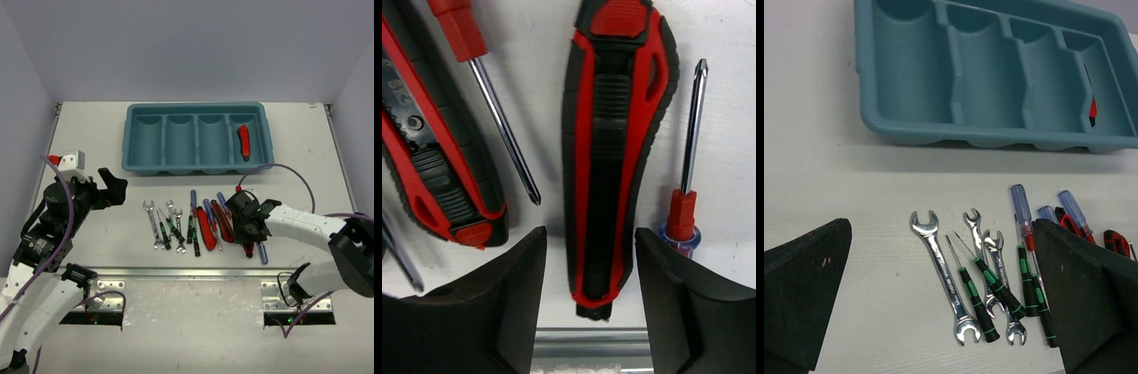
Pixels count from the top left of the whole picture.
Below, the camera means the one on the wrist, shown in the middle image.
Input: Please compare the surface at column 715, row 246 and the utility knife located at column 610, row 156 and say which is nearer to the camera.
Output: The utility knife located at column 610, row 156
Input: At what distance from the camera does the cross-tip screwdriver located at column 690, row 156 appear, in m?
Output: 0.127m
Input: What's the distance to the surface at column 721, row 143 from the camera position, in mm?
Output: 131mm
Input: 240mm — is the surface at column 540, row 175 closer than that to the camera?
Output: Yes
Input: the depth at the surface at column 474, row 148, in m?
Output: 0.120m
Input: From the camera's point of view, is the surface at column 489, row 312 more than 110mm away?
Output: No
